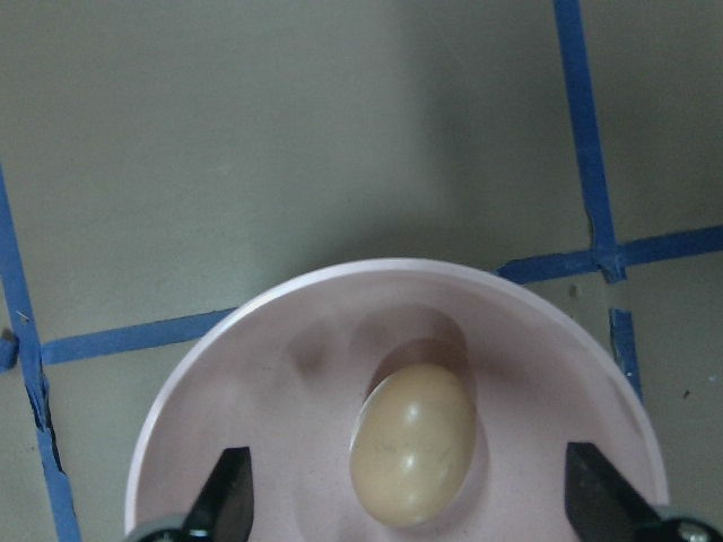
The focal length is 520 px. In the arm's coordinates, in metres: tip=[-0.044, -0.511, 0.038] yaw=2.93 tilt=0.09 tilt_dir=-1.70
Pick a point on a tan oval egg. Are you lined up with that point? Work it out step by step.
Tan oval egg: pixel (412, 443)
Spot straight below the gripper: (401, 440)
Offset right in the image: about 0.004 m
Offset up in the image: about -0.001 m
Image right, in the arm's axes = (cos(yaw), sin(yaw)) = (cos(2.93), sin(2.93)) = (-0.978, 0.210)
Image up, in the arm's axes = (-sin(yaw), cos(yaw)) = (-0.210, -0.978)
Move = offset right * image right + offset up * image up = 0.004 * (-0.978, 0.210) + (-0.001) * (-0.210, -0.978) = (-0.004, 0.002) m
New position = tip + move = (-0.044, -0.511) + (-0.004, 0.002) = (-0.048, -0.509) m
Length of the move = sqrt((-0.004)^2 + 0.002^2) = 0.004 m
Lined up (within 0.02 m)? 0.004 < 0.02, so yes
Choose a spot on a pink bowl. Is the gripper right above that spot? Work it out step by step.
Pink bowl: pixel (277, 381)
Spot straight below the gripper: (401, 440)
Offset right in the image: about -0.046 m
Offset up in the image: about 0.017 m
Image right, in the arm's axes = (cos(yaw), sin(yaw)) = (cos(2.93), sin(2.93)) = (-0.978, 0.210)
Image up, in the arm's axes = (-sin(yaw), cos(yaw)) = (-0.210, -0.978)
Move = offset right * image right + offset up * image up = -0.046 * (-0.978, 0.210) + 0.017 * (-0.210, -0.978) = (0.041, -0.026) m
New position = tip + move = (-0.044, -0.511) + (0.041, -0.026) = (-0.003, -0.537) m
Length of the move = sqrt(0.041^2 + (-0.026)^2) = 0.049 m
Lined up (within 0.02 m)? 0.049 >= 0.02, so no
